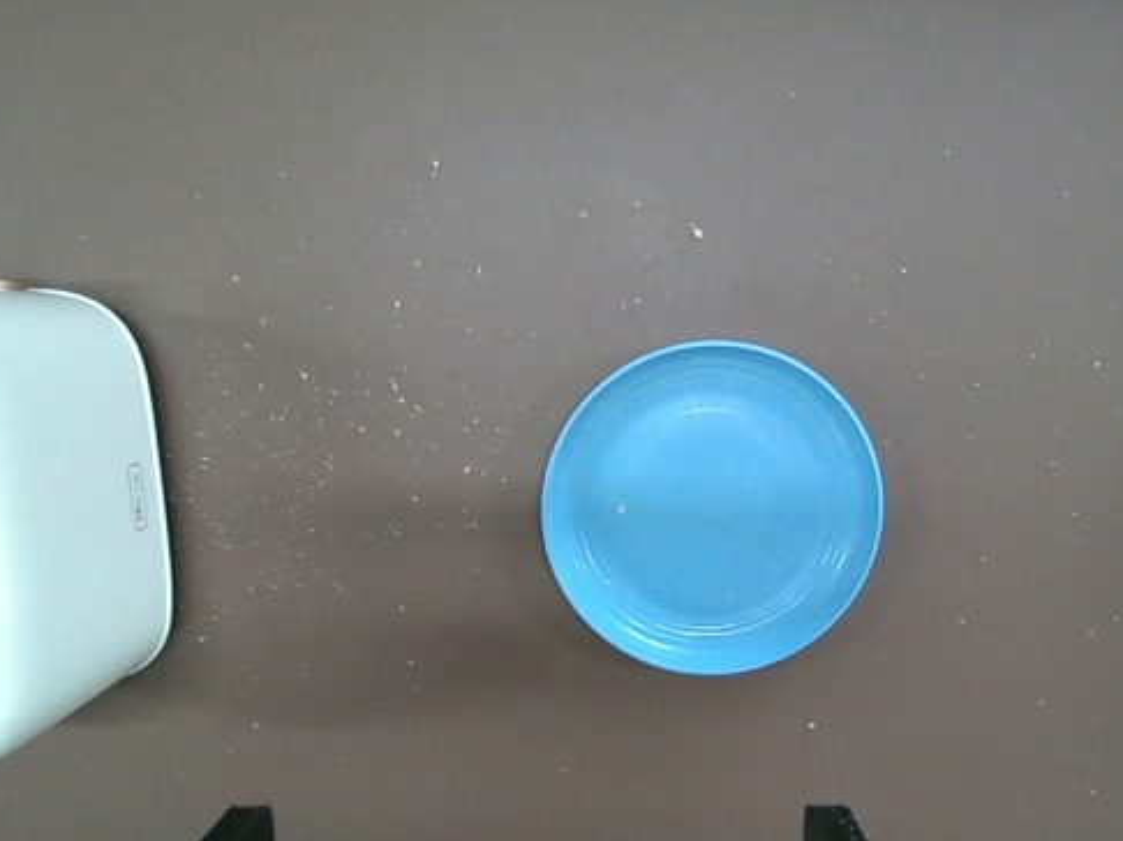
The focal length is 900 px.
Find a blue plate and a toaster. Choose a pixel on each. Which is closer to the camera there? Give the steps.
Blue plate: pixel (712, 504), depth ≈ 53.7 cm
Toaster: pixel (17, 523), depth ≈ 39.6 cm
Depths: 39.6 < 53.7
Answer: toaster
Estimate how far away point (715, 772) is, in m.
0.574
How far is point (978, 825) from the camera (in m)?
0.581
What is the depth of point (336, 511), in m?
0.544
